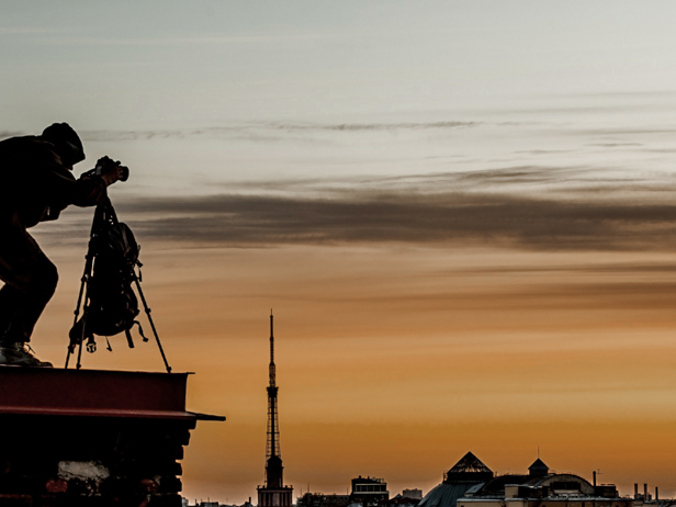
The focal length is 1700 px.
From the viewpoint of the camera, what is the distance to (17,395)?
885cm

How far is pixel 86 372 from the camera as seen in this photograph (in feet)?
29.6

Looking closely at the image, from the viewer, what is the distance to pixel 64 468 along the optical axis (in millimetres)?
8892

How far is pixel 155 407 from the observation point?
9132 millimetres

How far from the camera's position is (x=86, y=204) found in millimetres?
9608

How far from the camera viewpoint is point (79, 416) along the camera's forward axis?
885cm

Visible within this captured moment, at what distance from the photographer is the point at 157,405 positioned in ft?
30.0

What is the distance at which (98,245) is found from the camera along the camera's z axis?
979 cm

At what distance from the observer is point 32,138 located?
9.47 m
